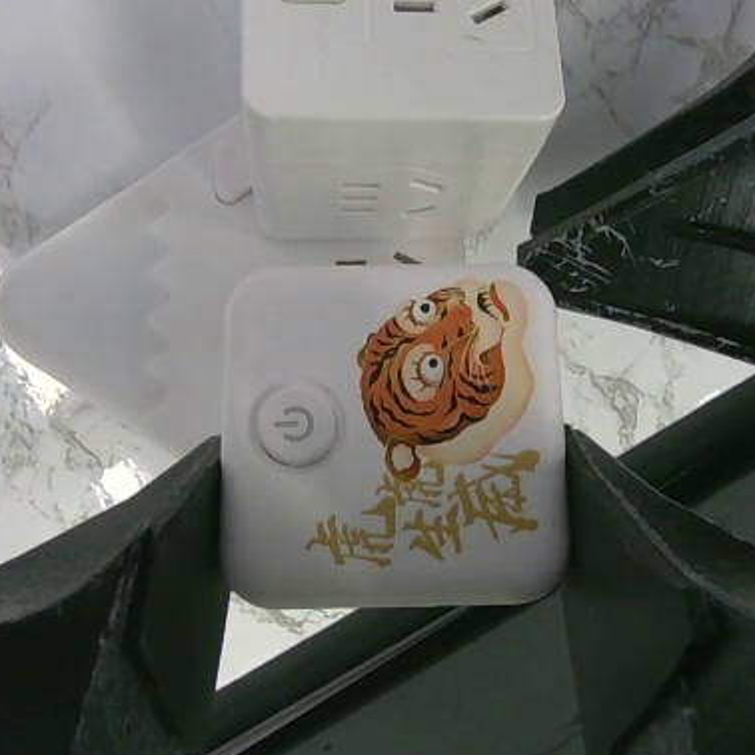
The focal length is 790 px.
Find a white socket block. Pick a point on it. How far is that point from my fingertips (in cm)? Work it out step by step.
Where the fingertips would meet: pixel (396, 453), depth ≈ 14.9 cm
White socket block: pixel (404, 66), depth ≈ 14.0 cm
Forward = object depth − fingertip depth = 14.0 − 14.9 = -0.9 cm
Right of the fingertips ≈ 0.2 cm
Down from the fingertips ≈ -7.0 cm
Straight-line distance = √(forward² + right² + down²) = √((-0.9)² + 0.2² + (-7.0)²) = 7.1 cm
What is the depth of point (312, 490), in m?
0.124
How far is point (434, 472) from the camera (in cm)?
12.5
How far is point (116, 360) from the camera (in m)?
0.231
